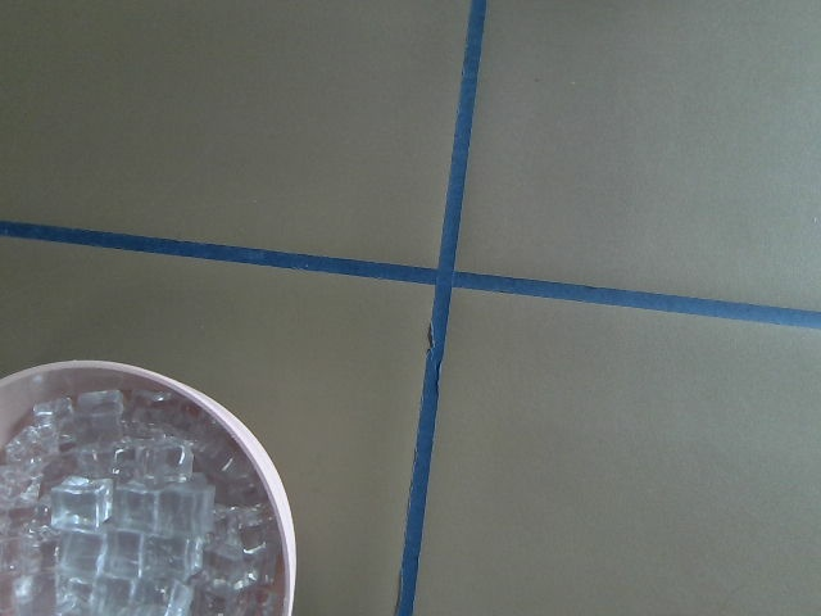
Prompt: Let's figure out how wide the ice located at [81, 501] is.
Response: Around 1.2 inches, I'd say.

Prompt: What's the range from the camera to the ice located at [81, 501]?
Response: It's about 12.4 inches away.

